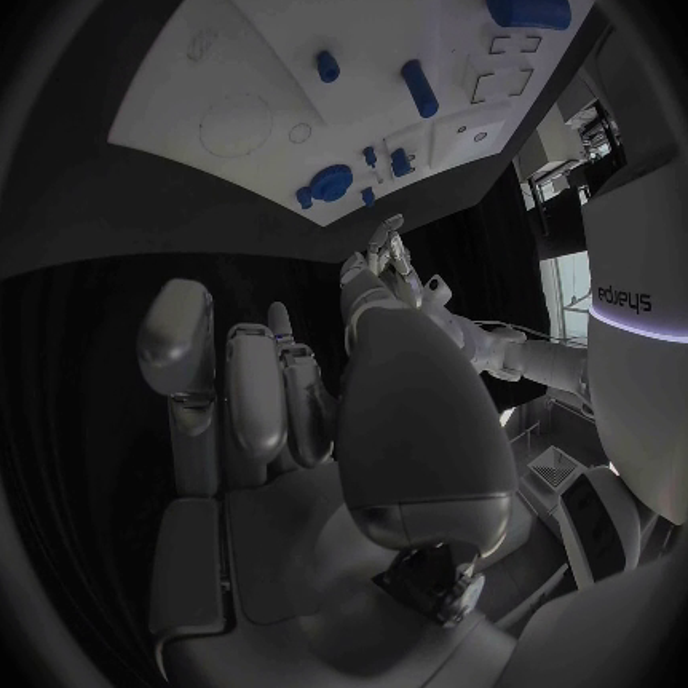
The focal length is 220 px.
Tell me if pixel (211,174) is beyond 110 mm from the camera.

Yes.

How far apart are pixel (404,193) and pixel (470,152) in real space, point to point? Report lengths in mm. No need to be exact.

Roughly 157 mm.

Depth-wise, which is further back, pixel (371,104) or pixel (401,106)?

Pixel (401,106).

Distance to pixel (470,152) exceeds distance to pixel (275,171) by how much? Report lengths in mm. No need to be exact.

Roughly 60 mm.

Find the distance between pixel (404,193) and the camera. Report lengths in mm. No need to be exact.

Roughly 397 mm.

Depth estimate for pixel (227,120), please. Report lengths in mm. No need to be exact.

Roughly 114 mm.

